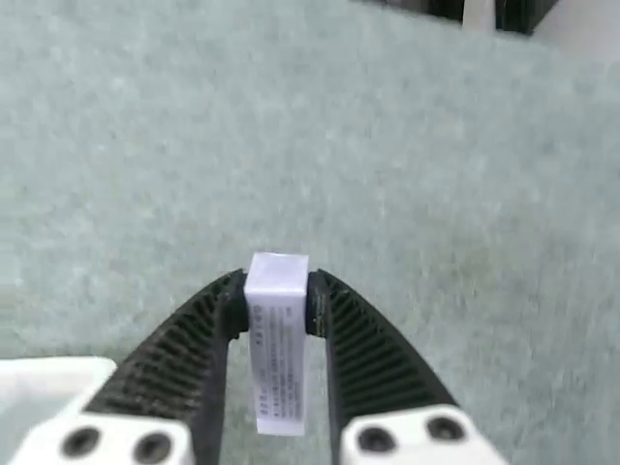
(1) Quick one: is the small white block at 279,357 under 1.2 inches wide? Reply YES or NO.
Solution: YES
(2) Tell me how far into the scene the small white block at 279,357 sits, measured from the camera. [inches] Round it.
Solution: 5 inches
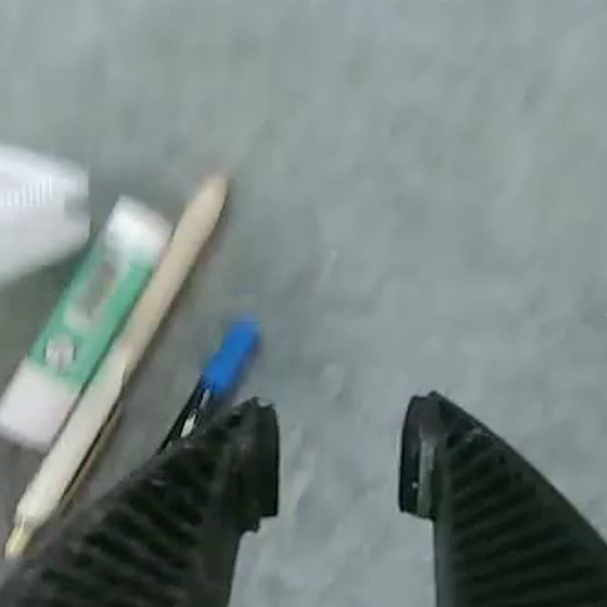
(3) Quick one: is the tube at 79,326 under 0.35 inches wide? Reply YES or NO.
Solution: NO
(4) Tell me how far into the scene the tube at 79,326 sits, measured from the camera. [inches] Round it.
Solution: 10 inches
